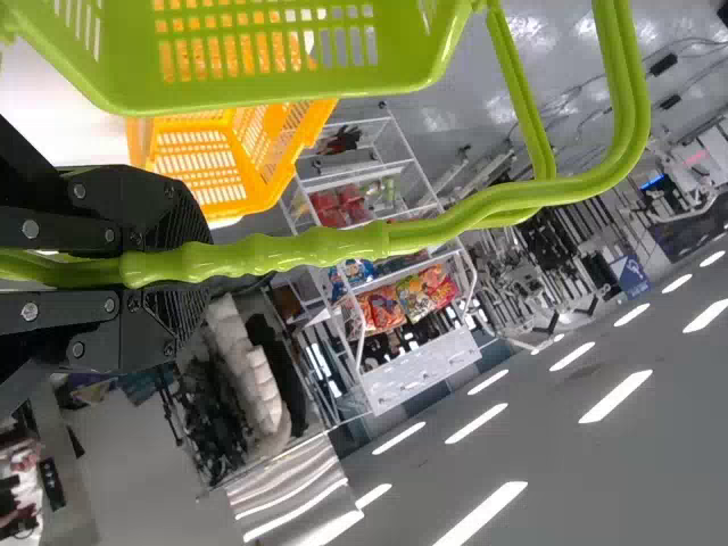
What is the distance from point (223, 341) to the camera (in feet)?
11.824

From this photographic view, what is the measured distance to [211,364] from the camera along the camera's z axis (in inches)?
132.65

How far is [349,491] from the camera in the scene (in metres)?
4.093

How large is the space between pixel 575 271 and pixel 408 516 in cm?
295.2

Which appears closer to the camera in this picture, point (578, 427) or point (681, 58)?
point (681, 58)

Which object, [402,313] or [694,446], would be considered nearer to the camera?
[402,313]

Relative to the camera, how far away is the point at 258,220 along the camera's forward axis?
3.210 m

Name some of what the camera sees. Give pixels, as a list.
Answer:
- handle (302,248)

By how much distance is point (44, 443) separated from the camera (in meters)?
3.316

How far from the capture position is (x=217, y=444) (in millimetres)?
3291

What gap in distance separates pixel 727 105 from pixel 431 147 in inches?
254.86

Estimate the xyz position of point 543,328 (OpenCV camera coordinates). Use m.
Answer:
(1.602, 0.530, 3.966)

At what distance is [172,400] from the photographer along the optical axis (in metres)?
3.685

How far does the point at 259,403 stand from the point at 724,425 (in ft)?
11.221

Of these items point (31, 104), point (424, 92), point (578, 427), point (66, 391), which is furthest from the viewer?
point (578, 427)

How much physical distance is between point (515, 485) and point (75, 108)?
4.116 m

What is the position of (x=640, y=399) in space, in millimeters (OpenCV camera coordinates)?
(2785, 1317, 4437)

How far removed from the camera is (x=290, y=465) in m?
3.922
